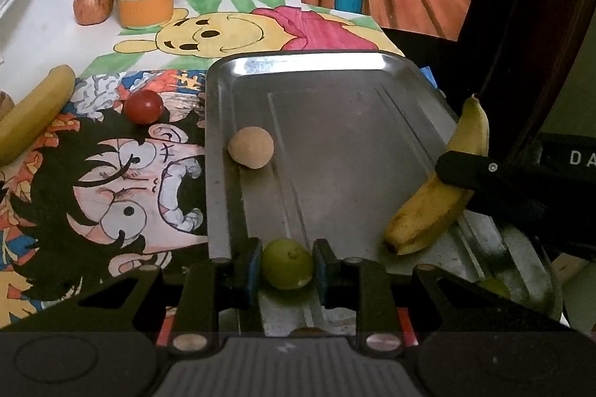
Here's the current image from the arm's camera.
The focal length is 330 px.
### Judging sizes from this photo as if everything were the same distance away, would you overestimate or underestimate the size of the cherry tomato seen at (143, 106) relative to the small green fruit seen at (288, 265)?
underestimate

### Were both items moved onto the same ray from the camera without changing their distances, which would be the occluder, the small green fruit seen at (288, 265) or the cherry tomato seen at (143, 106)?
the small green fruit

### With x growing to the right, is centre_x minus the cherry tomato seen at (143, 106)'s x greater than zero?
yes

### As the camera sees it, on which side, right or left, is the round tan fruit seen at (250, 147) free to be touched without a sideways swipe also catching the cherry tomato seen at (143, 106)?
right

